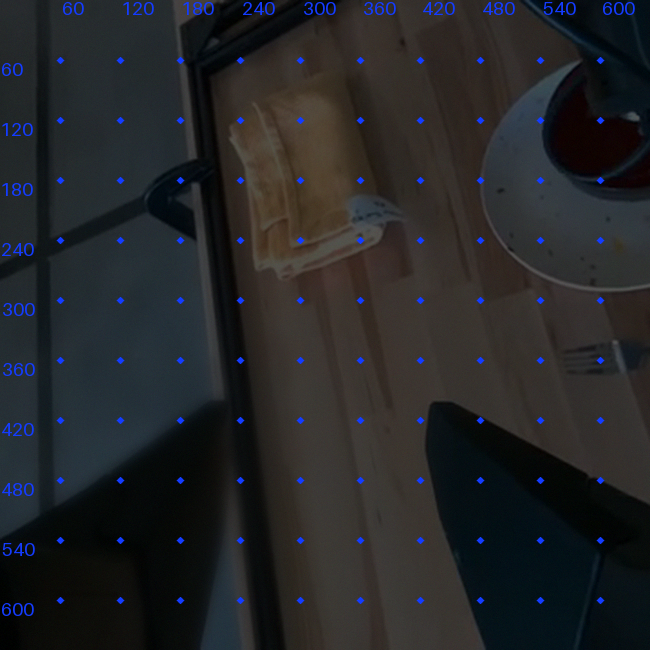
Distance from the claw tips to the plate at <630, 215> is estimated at 43.5 cm.
